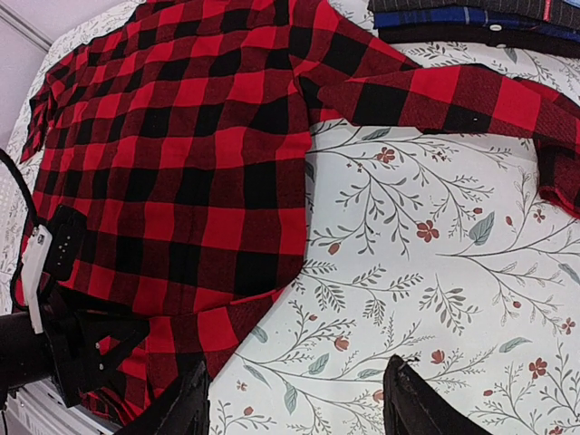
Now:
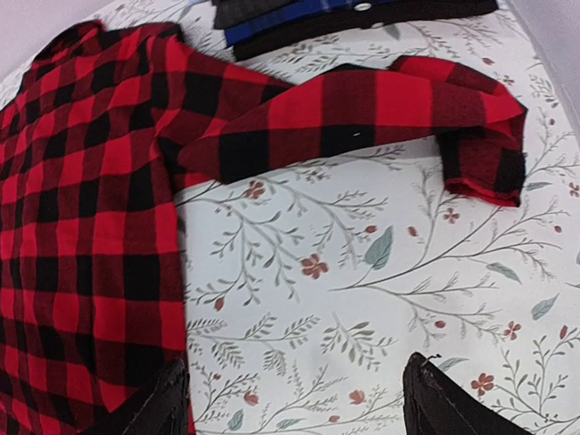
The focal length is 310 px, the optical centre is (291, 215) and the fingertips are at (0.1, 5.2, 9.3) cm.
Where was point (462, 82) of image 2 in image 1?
[564, 107]
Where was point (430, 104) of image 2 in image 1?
[537, 114]
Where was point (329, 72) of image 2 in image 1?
[466, 65]
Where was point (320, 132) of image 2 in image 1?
[448, 108]
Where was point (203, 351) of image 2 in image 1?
[306, 290]
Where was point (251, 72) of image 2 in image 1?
[393, 50]
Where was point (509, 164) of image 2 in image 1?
out of view
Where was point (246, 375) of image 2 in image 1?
[343, 320]
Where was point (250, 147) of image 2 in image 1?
[388, 100]
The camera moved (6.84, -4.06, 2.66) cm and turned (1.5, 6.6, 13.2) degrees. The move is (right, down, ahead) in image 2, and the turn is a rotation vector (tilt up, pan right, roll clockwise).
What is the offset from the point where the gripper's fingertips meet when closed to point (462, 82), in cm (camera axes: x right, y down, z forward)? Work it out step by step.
In image 1: (564, 107)
Lens distortion: too large to triangulate
Depth by eye ≈ 20.0 cm
Right of the camera ≈ 13.3 cm
Down from the camera ≈ -10.3 cm
Offset = (right, down, depth) − fingertips = (13.3, -10.3, 20.0) − (0.1, 5.2, 9.3) = (13.2, -15.5, 10.7) cm
Between the fingers? no
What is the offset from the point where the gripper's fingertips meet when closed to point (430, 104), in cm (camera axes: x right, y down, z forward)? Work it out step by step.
In image 1: (537, 114)
Lens distortion: too large to triangulate
Depth by eye ≈ 18.3 cm
Right of the camera ≈ 9.3 cm
Down from the camera ≈ -7.4 cm
Offset = (right, down, depth) − fingertips = (9.3, -7.4, 18.3) − (0.1, 5.2, 9.3) = (9.2, -12.6, 9.0) cm
Between the fingers? no
